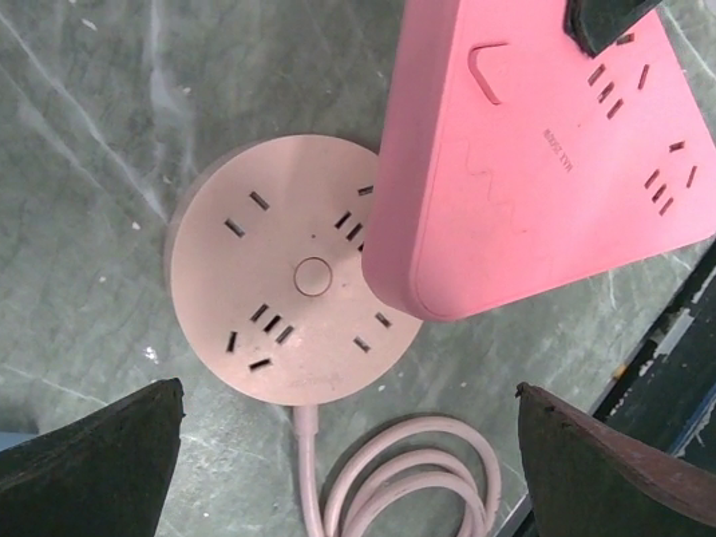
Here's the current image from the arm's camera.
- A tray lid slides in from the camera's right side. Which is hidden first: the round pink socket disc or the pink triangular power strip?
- The pink triangular power strip.
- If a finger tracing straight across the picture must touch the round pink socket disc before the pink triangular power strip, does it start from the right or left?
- Left.
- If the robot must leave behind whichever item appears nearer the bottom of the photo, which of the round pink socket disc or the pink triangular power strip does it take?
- The pink triangular power strip.
